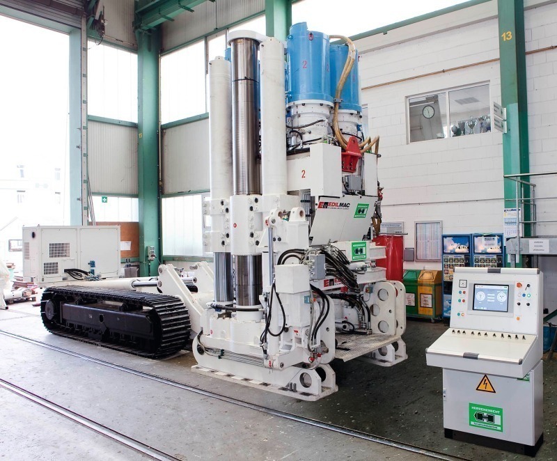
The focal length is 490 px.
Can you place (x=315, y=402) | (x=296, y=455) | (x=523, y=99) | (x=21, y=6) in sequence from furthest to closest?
(x=21, y=6) > (x=523, y=99) > (x=315, y=402) > (x=296, y=455)

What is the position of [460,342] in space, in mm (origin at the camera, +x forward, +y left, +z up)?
(3764, -1408, -870)

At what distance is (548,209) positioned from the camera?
310 inches

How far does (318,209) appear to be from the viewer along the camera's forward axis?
5195 millimetres

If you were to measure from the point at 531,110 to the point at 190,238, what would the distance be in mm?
9881

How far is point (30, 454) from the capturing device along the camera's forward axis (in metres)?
3.83

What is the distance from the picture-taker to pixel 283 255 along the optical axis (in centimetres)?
491

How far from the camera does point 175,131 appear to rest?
1532 cm

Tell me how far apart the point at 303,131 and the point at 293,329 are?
218 centimetres

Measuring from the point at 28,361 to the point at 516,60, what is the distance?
28.5 ft

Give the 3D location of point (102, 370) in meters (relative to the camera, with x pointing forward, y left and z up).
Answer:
(6.17, 2.23, -1.77)

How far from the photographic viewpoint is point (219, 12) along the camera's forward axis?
13828 mm

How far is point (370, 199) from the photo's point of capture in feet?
19.4

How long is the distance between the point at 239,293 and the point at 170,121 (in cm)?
1124

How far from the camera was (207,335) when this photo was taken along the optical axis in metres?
5.74

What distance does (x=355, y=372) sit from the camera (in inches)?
230

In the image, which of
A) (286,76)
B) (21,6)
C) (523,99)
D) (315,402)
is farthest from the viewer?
(21,6)

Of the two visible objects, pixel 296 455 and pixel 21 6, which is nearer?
pixel 296 455

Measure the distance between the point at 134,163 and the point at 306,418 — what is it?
12.9 metres

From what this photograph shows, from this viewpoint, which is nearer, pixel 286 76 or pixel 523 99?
pixel 286 76

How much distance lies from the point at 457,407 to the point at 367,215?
8.91ft

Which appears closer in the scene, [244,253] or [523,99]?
[244,253]

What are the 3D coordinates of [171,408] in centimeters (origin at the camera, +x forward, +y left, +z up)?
(474, 104, -173)
